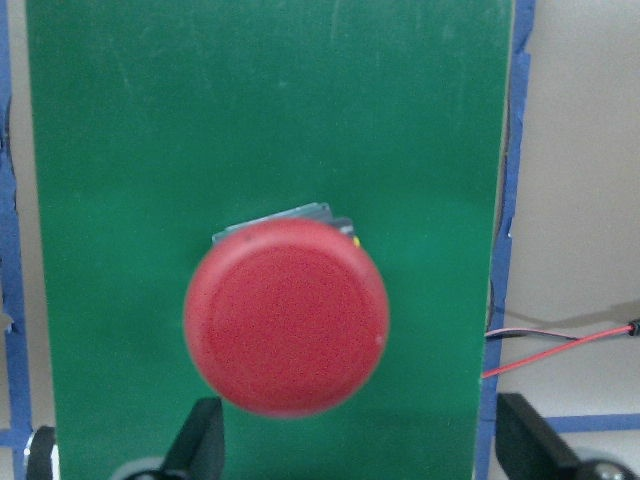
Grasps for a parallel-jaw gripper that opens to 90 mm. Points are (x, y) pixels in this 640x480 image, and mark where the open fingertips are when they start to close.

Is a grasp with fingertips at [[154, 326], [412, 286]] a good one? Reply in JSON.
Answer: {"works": true}

